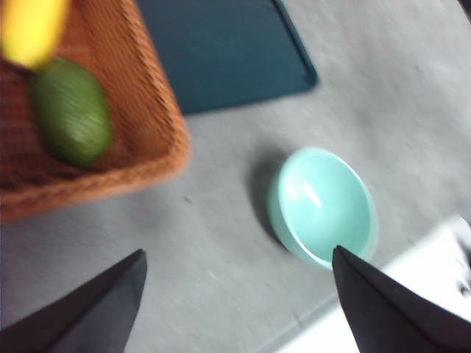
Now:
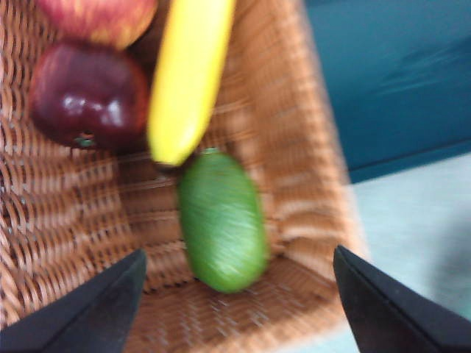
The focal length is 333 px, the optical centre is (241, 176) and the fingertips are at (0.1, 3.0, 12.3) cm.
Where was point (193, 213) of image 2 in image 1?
[46, 98]
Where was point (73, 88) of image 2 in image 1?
out of view
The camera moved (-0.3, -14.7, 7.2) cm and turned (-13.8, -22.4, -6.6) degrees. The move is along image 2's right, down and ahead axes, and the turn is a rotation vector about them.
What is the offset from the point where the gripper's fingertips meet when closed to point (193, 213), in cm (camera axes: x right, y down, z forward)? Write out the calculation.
Same point in image 1: (46, 98)
Lens distortion: small
Without the rotation = (46, 98) rotated by (13.8, 22.4, 6.6) degrees = (199, 8)
Disparity in y = 8 - 213 = -205 px
Pixels from centre = 8 - 176 = -168 px
Depth = (focal length × move down - pixels from centre × move ahead) / disparity = (333 × (-14.7) - (-168) × 7.2) / (-205) = (-4895.1 - (-1209.6)) / (-205) = -3685.5 / (-205) = 18.0 cm
Right of the camera = (x - centre x) × depth / focal length = (193 - 241) × 18.0 / 333 = -2.6 cm
Down from the camera = (y - centre y) × depth / focal length = (213 - 176) × 18.0 / 333 = 2.0 cm
Offset = (right, down, depth) - fingertips = (-2.6, 2.0, 18.0) - (0.1, 3.0, 12.3) = (-2.7, -1.0, 5.7) cm
Between the fingers? no
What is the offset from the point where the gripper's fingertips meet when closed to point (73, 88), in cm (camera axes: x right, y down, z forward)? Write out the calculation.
Same point in image 1: out of view, so can't triangulate
Depth ≈ 17.0 cm
Right of the camera = (x - centre x) × depth / focal length = (73 - 241) × 17.0 / 333 = -8.6 cm
Down from the camera = (y - centre y) × depth / focal length = (88 - 176) × 17.0 / 333 = -4.5 cm
Offset = (right, down, depth) - fingertips = (-8.6, -4.5, 17.0) - (0.1, 3.0, 12.3) = (-8.7, -7.5, 4.7) cm
Between the fingers? no
